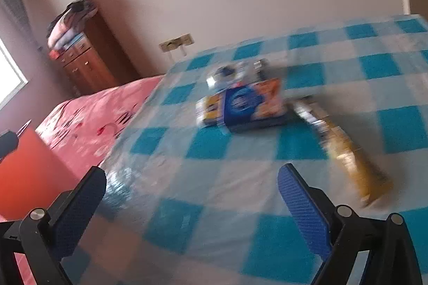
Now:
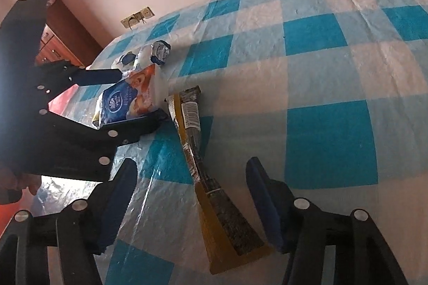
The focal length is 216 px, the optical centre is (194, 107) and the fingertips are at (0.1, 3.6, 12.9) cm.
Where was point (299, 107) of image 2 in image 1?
[383, 109]
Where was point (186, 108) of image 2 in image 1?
[317, 106]
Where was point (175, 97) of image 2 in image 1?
[302, 100]
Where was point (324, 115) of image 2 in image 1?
[397, 114]
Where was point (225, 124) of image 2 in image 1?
[340, 120]
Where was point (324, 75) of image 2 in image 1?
[392, 91]
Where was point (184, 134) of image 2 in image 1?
[330, 122]
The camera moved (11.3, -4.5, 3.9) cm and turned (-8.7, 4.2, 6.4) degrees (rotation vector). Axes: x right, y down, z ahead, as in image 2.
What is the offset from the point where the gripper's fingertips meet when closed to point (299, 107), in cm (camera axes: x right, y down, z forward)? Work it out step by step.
In image 1: (383, 109)
Lens distortion: too large to triangulate
Estimated depth: about 13.3 cm
Right of the camera: about 7.1 cm
Down from the camera: about 0.0 cm
From the fingertips = (right, down, depth) - fingertips = (7.1, 0.0, 13.3) - (0.1, 3.6, 12.9) = (7.0, -3.6, 0.4) cm
Between the fingers? no
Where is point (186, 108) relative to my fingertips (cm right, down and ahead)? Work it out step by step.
In image 1: (317, 106)
Lens distortion: too large to triangulate
Estimated depth: about 15.9 cm
Right of the camera = (x - centre x) * depth / focal length = (186 - 194) * 15.9 / 216 = -0.6 cm
Down from the camera = (y - centre y) * depth / focal length = (108 - 107) * 15.9 / 216 = 0.1 cm
From the fingertips = (right, down, depth) - fingertips = (-0.6, 0.1, 15.9) - (0.1, 3.6, 12.9) = (-0.7, -3.5, 3.0) cm
Between the fingers? no
